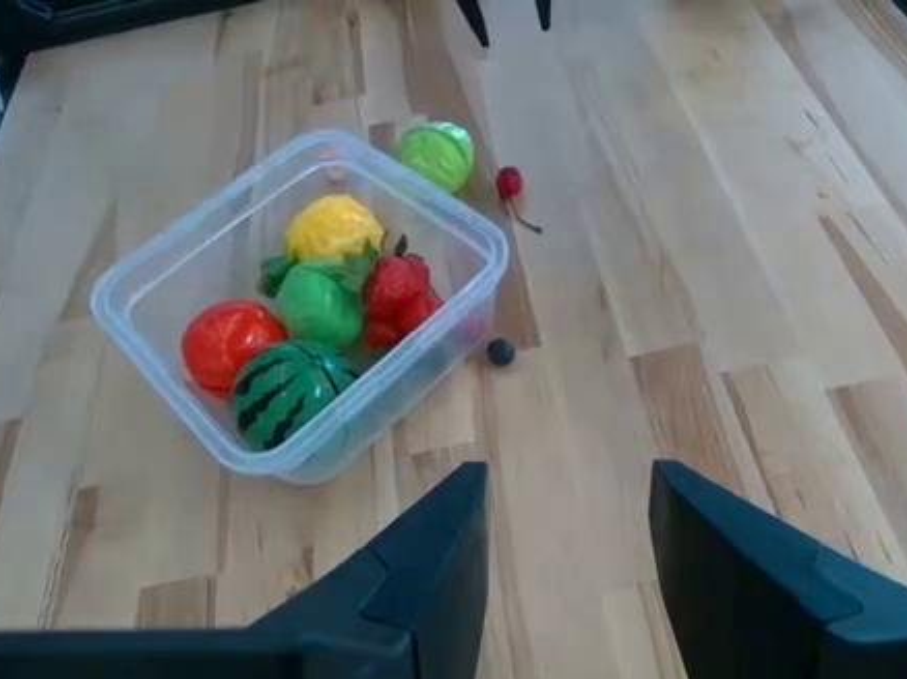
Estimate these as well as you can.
### which way does the tiny dark ball at (498, 348) need to move to get to the red tomato-like ball at (237, 328)? left or right?
left

### I'm curious, is the yellow fruit at (332, 228) narrower than 3 centimeters? (Y/N)
N

### Where the tiny dark ball at (498, 348) is the reference, is the yellow fruit at (332, 228) right or left of it in the photo?
left

### Given the green fruit at (433, 143), is the tiny dark ball at (498, 348) down or up from it in the picture?
down

